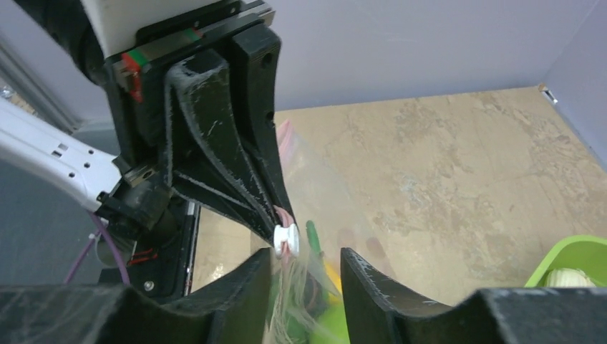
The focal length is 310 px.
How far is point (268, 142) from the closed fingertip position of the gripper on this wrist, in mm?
59

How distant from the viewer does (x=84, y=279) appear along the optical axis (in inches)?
18.17

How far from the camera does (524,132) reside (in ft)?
1.946

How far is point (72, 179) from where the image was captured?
0.349 m

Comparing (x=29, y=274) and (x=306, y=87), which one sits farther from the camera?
(x=306, y=87)

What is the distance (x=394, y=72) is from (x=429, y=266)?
39.3 cm

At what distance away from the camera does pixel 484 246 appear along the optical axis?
1.531 ft

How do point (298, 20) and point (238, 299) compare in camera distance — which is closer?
point (238, 299)

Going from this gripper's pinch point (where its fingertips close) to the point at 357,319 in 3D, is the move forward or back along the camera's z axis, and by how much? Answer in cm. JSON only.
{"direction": "back", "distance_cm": 5.5}

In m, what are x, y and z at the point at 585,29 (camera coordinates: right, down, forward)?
(0.520, -0.275, 0.579)

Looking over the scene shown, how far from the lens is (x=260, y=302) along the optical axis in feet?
0.350

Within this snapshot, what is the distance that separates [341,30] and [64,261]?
0.598 m

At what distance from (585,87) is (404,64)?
342mm

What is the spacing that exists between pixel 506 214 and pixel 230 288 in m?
0.534

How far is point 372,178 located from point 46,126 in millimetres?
461

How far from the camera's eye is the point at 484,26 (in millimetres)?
574

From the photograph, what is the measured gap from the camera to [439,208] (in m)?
0.510

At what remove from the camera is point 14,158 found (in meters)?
0.332

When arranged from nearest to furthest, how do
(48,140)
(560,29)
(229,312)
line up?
(229,312)
(48,140)
(560,29)

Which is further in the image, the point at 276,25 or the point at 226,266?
the point at 276,25

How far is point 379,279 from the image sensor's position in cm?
9.6

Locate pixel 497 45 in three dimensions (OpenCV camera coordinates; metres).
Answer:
(0.373, -0.257, 0.607)

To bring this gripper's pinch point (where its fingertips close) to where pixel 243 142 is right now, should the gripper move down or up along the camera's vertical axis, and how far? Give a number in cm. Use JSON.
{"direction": "up", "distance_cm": 5.3}

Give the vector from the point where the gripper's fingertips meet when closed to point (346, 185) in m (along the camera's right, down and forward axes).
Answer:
(0.067, -0.020, 0.397)

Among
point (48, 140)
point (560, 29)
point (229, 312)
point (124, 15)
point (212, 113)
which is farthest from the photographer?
point (560, 29)

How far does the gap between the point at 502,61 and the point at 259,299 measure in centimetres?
73.3

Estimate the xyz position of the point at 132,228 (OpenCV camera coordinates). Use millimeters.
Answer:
(-222, 67, 388)
